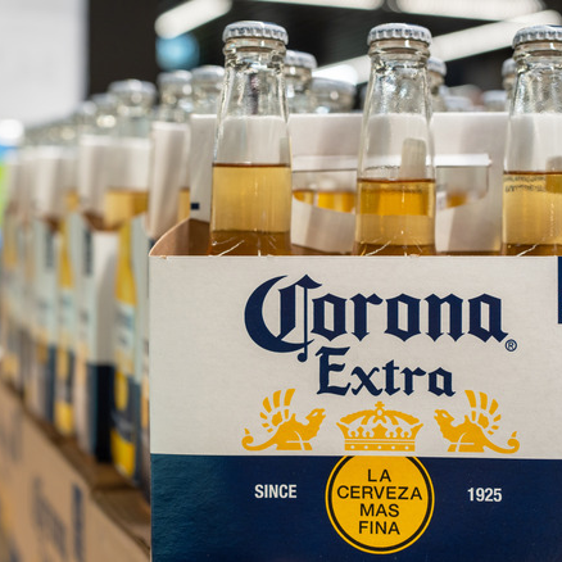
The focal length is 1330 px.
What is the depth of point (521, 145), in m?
0.620
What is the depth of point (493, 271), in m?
0.577
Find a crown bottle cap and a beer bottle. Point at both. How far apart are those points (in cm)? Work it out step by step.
Crown bottle cap: pixel (255, 31), depth: about 60.2 cm
Beer bottle: pixel (253, 146), depth: about 61.8 cm
Offset across the image: about 5.1 cm
Depth offset = 61.8 - 60.2 = 1.6 cm
Straight-line distance = sqrt(offset across the image^2 + depth offset^2) = sqrt(5.1^2 + 1.6^2) = 5.3 cm
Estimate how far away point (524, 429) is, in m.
0.583
